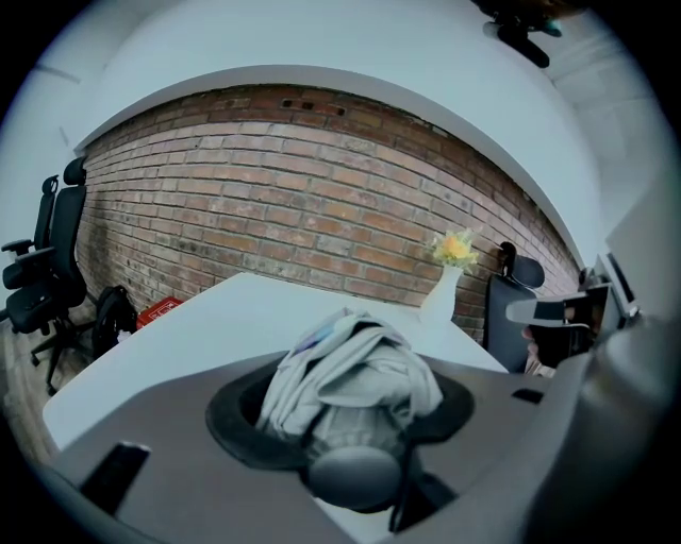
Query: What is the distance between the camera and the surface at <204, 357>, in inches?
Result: 7.2 inches.
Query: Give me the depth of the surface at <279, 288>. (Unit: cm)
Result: 48.7 centimetres.
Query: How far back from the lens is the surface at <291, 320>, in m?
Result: 0.348 metres.
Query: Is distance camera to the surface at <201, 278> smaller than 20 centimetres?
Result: No.
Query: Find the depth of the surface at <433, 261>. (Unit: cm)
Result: 55.5 centimetres.
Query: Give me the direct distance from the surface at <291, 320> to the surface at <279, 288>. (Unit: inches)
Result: 6.7 inches.
